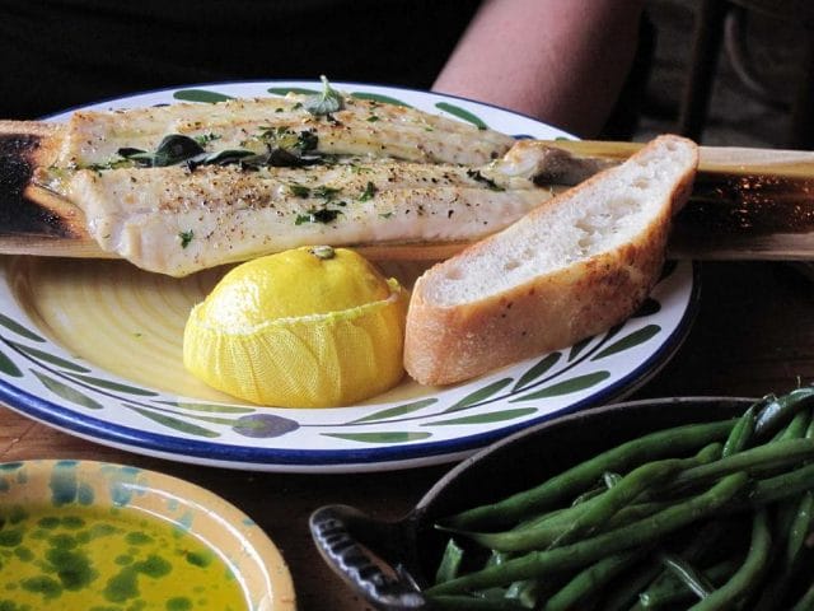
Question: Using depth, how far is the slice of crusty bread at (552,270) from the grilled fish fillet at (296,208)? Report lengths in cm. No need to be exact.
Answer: approx 9 cm

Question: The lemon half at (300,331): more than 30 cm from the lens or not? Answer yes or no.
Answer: yes

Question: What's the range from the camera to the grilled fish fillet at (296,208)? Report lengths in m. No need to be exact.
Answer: The camera is 0.60 m from the grilled fish fillet at (296,208).

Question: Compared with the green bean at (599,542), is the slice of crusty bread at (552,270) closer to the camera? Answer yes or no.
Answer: no

